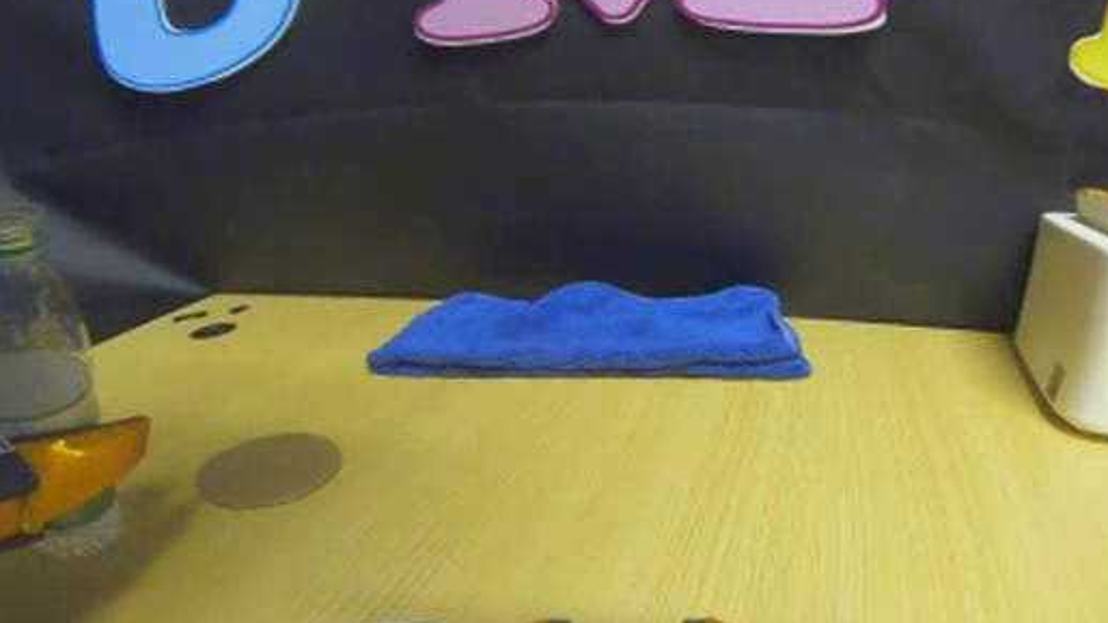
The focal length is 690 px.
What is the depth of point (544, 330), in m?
0.607
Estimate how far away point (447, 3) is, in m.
0.511
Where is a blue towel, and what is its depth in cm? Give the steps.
Pixel: (604, 330)
Endpoints: (404, 328), (794, 331)
Span in the image = √((794 - 404)² + (331 - 328)²) = 390 px
True span ≈ 35.1 cm
Distance = focal length × true span / span in the image = 690 × 35.1 / 390 = 62.1 cm
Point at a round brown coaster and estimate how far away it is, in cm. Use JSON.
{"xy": [268, 471], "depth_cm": 42.9}
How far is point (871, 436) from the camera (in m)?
0.451
